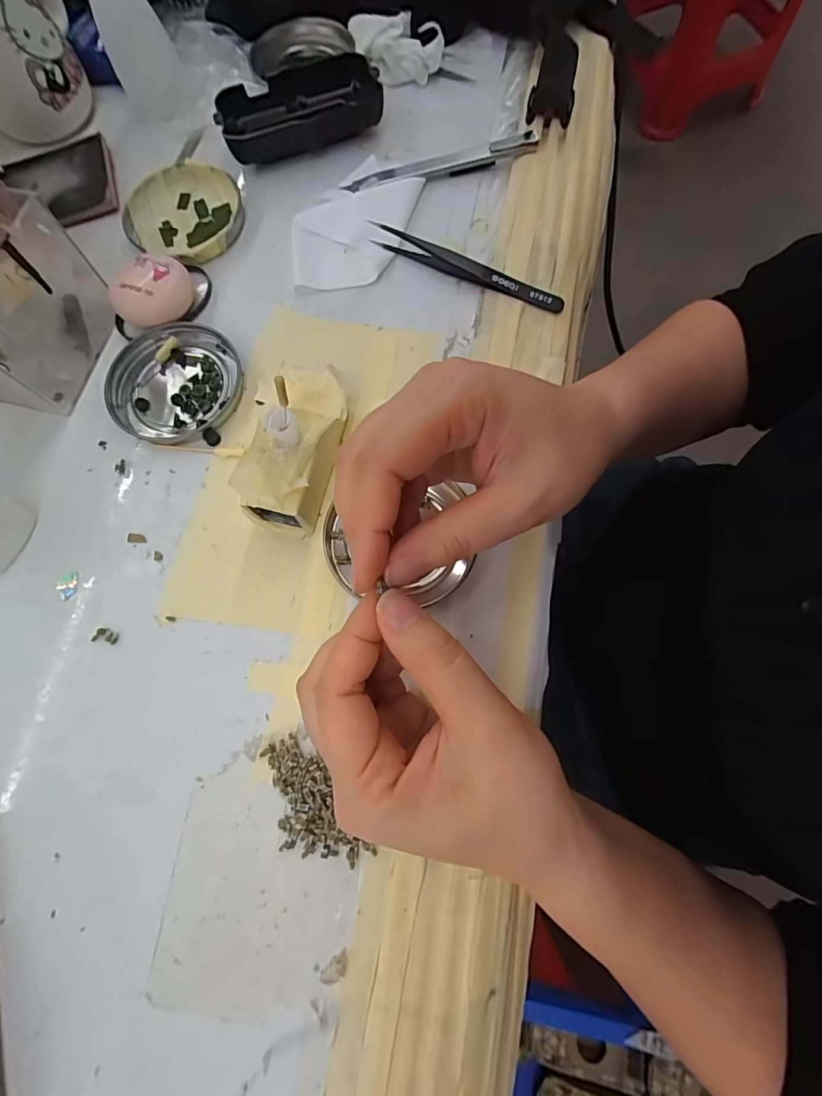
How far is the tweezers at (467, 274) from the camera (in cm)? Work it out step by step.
Opposite edges: (371, 224), (562, 299)
Actual size across the line of sight: about 12.7 cm
Size in pixels = sqrt((562 - 371)^2 + (299 - 224)^2) = 205 px
Focal length: about 450 px
Distance = focal length * actual size / size in pixels = 450 * 12.7 / 205 = 27.9 cm
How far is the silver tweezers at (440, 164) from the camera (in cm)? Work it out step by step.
Opposite edges: (339, 189), (540, 138)
Actual size across the line of sight: about 14.0 cm
Size in pixels = sqrt((540 - 339)^2 + (189 - 138)^2) = 207 px
Distance = focal length * actual size / size in pixels = 450 * 14.0 / 207 = 30.4 cm
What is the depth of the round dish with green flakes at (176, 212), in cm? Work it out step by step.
Opposite edges: (123, 213), (244, 212)
Actual size across the line of sight: about 8.1 cm
Size in pixels = sqrt((244 - 123)^2 + (213 - 212)^2) = 121 px
Distance = focal length * actual size / size in pixels = 450 * 8.1 / 121 = 30.1 cm
